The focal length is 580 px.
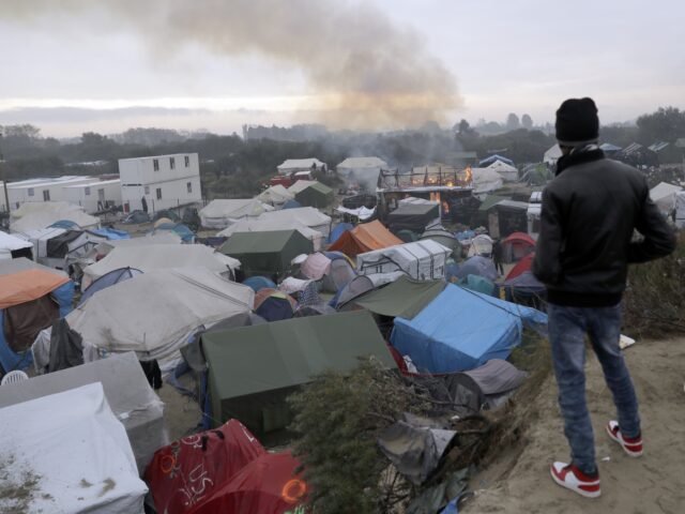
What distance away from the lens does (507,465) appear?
133 inches

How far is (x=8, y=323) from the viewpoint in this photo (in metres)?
12.7

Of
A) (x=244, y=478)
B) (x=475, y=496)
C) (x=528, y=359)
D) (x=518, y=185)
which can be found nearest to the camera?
(x=475, y=496)

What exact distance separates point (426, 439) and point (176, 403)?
26.0 feet

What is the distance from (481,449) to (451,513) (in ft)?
2.89

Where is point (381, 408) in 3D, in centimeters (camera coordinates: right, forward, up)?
(26, 388, -101)

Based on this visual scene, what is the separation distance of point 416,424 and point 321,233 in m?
22.1

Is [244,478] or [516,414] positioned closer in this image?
[516,414]

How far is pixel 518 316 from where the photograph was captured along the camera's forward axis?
10.3 metres

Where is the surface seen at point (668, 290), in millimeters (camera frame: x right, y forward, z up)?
(3059, 5473, -316)

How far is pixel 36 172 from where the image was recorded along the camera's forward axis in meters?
69.6

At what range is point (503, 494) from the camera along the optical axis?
2939mm

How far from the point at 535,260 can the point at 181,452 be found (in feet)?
16.5

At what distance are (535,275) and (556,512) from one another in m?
1.10

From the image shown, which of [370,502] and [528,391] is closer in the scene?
[370,502]

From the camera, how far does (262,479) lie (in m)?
5.13

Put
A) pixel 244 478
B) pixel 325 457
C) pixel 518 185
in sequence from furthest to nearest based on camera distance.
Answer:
1. pixel 518 185
2. pixel 244 478
3. pixel 325 457

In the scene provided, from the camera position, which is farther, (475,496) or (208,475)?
(208,475)

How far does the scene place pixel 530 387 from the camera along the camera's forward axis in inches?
177

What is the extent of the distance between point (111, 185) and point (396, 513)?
4427cm

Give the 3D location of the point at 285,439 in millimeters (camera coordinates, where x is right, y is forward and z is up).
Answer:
(-828, 8430, -2638)

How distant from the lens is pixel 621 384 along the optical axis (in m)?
2.87

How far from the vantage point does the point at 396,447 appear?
3.55 metres
